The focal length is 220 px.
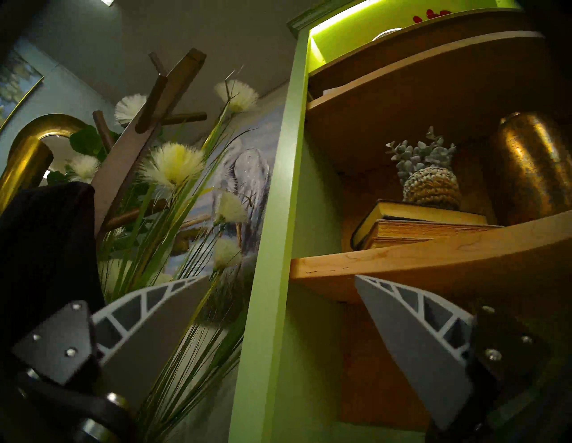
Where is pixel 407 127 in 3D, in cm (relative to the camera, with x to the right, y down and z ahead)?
(30.1, -22.1, 48.4)

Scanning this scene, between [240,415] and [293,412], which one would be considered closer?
[240,415]

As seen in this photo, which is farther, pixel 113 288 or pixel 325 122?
pixel 325 122

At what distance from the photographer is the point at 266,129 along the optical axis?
1.064 m

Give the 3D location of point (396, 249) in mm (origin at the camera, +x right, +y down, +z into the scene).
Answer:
(130, 34, 238)

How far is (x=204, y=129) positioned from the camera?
5.757 ft

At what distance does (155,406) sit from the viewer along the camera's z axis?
1.557ft

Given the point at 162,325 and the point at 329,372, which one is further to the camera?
the point at 329,372

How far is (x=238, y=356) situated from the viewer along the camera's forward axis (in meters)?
0.549

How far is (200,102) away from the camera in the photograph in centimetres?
154.8

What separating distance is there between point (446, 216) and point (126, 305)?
14.78 inches

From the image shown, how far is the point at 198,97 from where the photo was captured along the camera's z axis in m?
1.502

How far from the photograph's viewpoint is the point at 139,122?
458mm

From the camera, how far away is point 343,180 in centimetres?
70.3

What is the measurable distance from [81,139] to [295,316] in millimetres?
1462

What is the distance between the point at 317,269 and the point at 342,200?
0.399m

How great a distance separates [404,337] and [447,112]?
0.562m
